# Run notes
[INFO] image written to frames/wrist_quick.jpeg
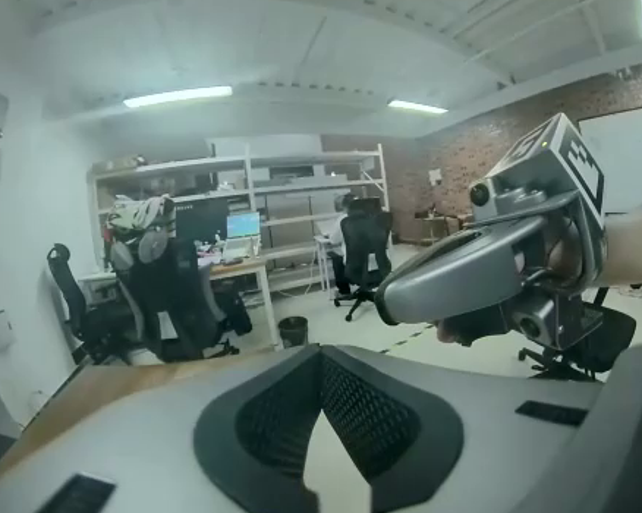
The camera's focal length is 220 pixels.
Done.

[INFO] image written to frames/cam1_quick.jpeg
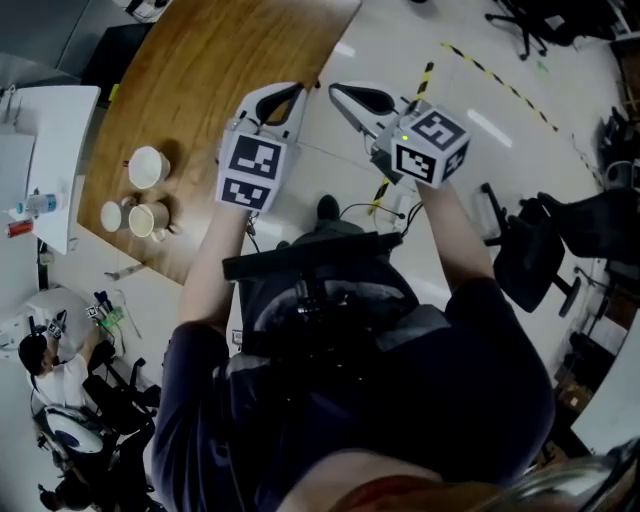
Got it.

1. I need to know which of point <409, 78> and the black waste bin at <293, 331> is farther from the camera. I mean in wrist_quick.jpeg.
point <409, 78>
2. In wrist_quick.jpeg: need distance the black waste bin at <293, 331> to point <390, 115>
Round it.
4.3 metres
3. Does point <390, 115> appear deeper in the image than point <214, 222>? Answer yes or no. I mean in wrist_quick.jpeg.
yes
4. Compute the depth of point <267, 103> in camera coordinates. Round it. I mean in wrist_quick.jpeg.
2.9 metres
